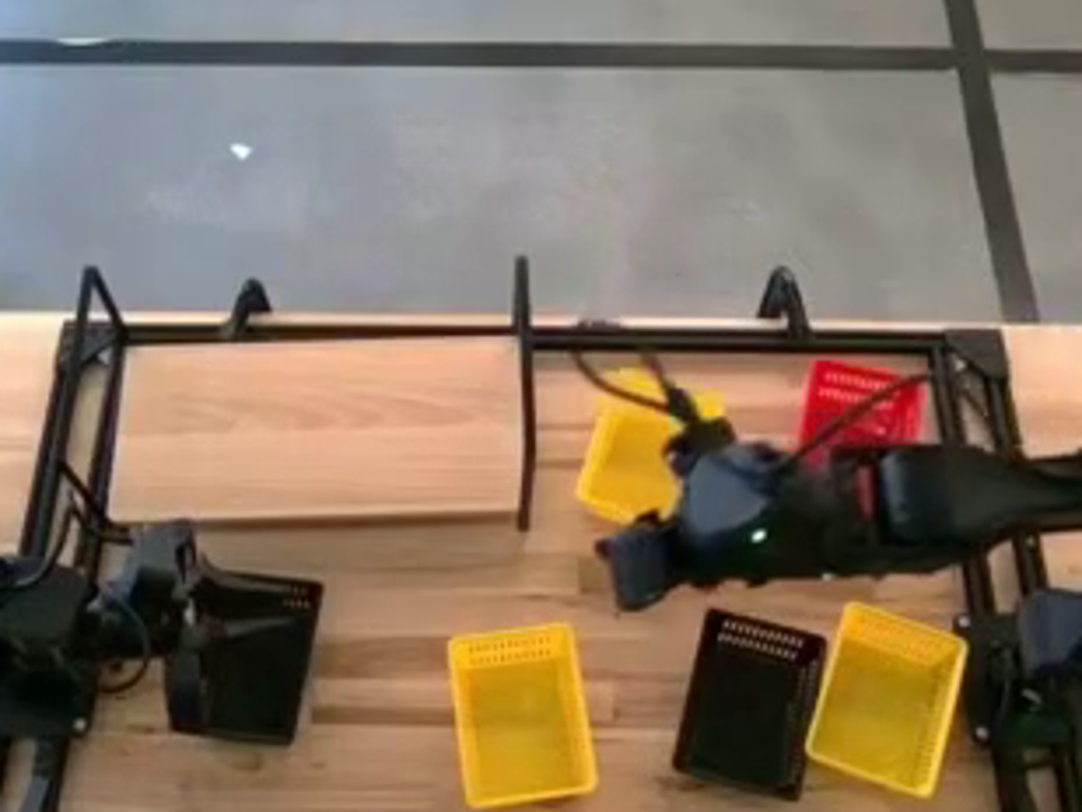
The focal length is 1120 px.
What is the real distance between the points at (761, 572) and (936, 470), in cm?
13.4
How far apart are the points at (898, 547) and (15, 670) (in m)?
0.689
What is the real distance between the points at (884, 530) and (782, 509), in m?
0.073
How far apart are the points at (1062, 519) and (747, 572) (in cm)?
19.6
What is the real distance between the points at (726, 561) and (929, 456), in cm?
15.2
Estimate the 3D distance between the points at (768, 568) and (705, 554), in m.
0.046
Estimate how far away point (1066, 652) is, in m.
0.884
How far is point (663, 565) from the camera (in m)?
0.753
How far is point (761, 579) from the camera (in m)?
0.756
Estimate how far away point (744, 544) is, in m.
0.750
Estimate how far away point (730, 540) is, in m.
0.757
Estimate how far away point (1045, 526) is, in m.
0.678
